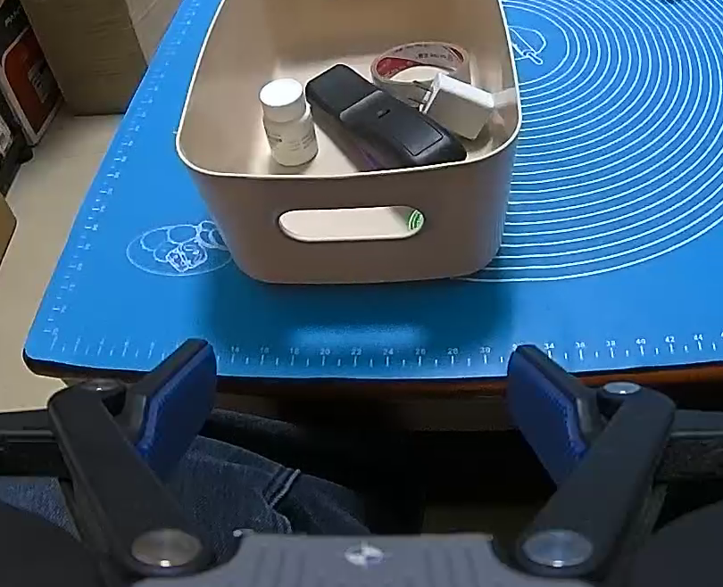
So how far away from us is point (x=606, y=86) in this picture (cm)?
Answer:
54.2 centimetres.
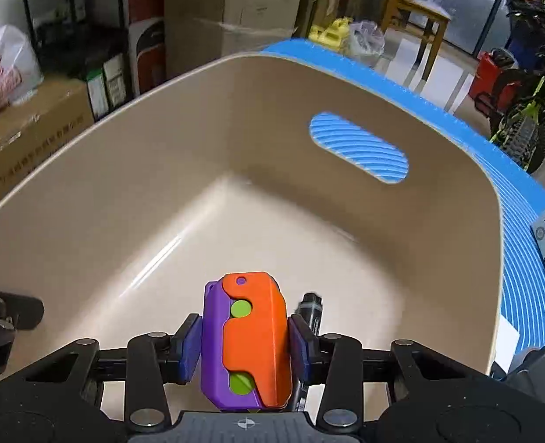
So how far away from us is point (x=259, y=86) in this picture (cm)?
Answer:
23.4 centimetres.
